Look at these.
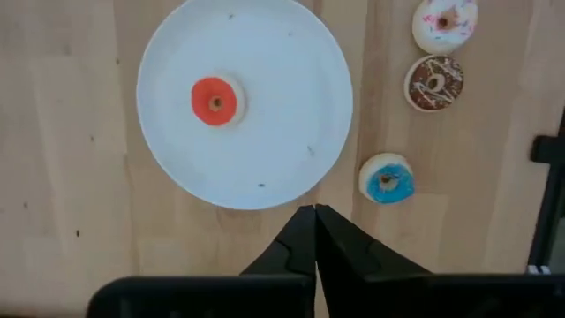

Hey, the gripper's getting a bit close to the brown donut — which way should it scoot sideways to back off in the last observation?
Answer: left
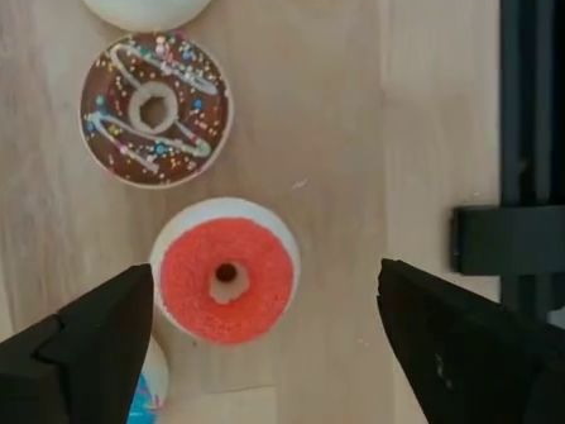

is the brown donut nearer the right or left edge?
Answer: left
